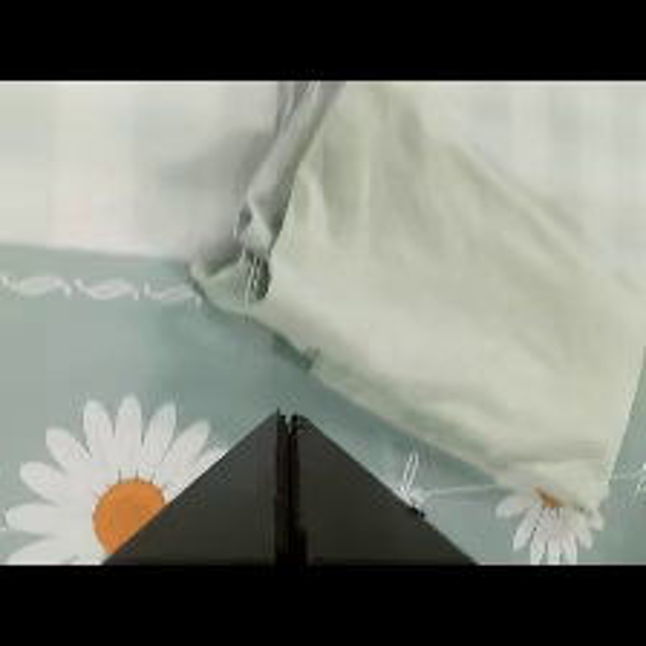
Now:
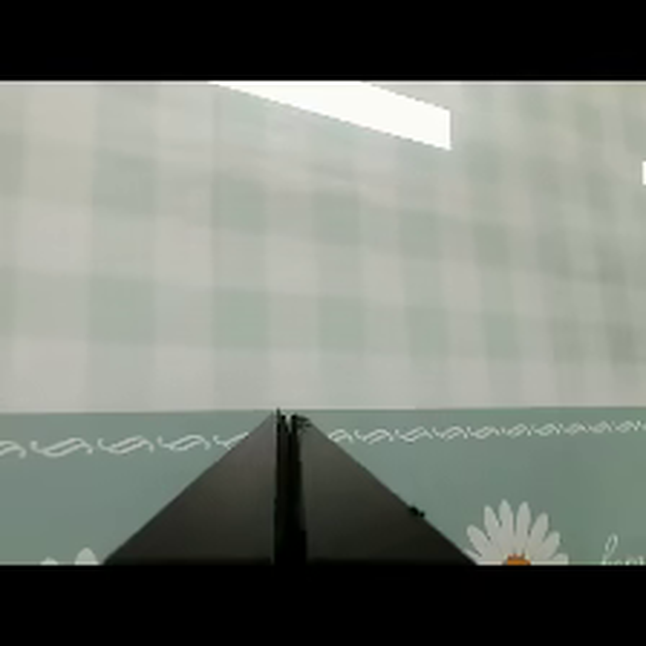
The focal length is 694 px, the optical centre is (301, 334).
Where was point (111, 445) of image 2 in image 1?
[155, 296]
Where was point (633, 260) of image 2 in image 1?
out of view
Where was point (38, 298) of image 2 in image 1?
[85, 134]
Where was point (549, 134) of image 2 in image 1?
out of view
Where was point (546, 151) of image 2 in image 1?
out of view
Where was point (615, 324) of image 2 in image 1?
out of view
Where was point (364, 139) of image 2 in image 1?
out of view
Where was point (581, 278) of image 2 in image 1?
out of view
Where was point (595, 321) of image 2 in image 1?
out of view
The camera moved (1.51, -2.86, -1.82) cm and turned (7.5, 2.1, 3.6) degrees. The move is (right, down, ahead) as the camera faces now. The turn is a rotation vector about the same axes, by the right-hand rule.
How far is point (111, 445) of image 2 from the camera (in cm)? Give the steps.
Match in image 1: (155, 296)
Lens distortion: small
With the camera's turn undone = (155, 296) rotated by (-7.5, -2.1, -3.6) degrees = (129, 397)
Disparity in y = 397 - 445 = -48 px
Pixels from centre = 397 - 334 = 63 px
Depth = (focal length * move down - pixels from centre * move ahead) / disparity = (694 * (-2.86) - 63 * (-1.82)) / (-48) = (-1984.84 - (-114.66)) / (-48) = -1870.18 / (-48) = 39.0 cm
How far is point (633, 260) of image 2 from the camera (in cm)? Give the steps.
Match in image 1: out of view, so can't triangulate
Depth by eye ≈ 67.4 cm
